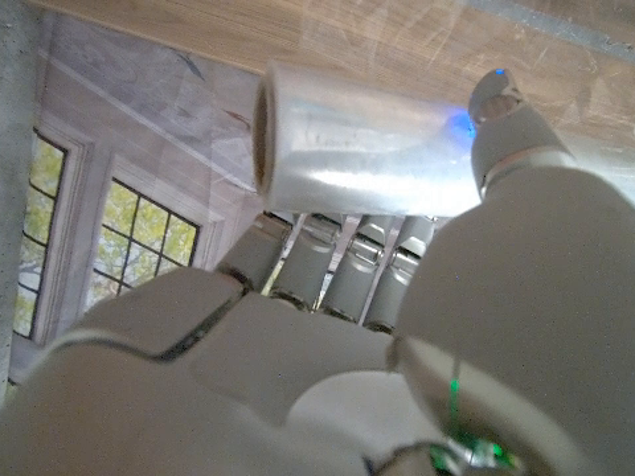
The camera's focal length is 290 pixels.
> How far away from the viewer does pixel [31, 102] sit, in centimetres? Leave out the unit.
56
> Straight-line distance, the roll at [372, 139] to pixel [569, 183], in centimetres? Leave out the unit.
6
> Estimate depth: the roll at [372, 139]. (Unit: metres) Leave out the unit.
0.10
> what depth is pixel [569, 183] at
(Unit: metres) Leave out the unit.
0.06
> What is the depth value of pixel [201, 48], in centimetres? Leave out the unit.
52
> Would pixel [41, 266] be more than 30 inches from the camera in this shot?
No.
